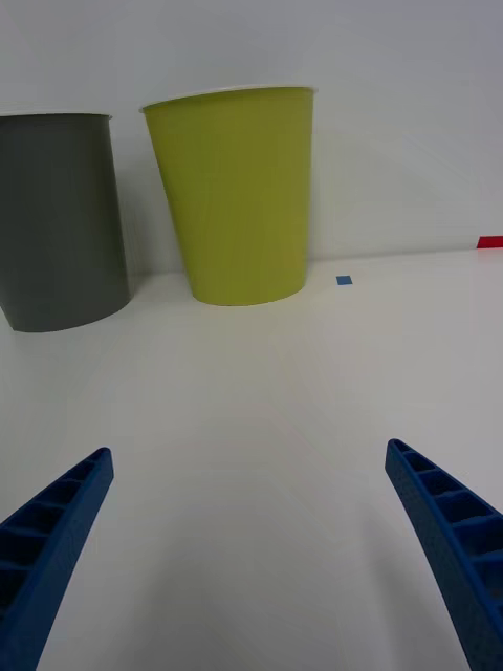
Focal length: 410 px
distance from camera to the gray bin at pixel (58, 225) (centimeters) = 44.6
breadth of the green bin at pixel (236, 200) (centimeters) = 17.0
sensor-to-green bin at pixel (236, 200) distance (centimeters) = 44.5
